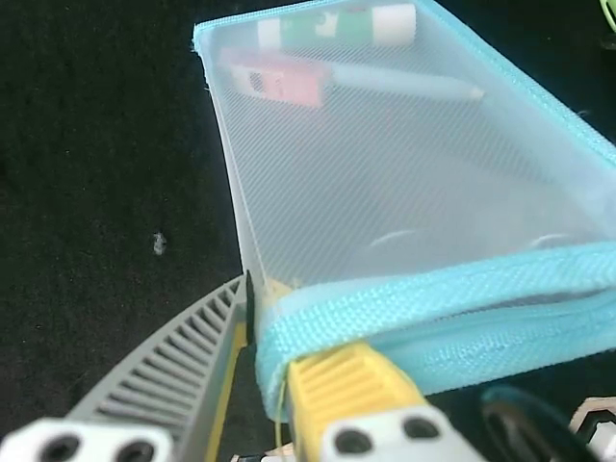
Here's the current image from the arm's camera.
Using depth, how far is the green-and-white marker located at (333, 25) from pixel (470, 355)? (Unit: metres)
The distance is about 0.192 m.
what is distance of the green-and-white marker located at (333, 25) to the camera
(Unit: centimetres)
The green-and-white marker located at (333, 25) sits about 24.2 cm away.
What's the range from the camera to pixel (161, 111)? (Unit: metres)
That's 0.265 m.
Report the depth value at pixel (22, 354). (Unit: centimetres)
Somewhere near 27.8 cm.
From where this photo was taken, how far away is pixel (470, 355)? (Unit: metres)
Roughly 0.118 m.
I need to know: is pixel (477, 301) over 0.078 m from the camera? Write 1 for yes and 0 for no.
1
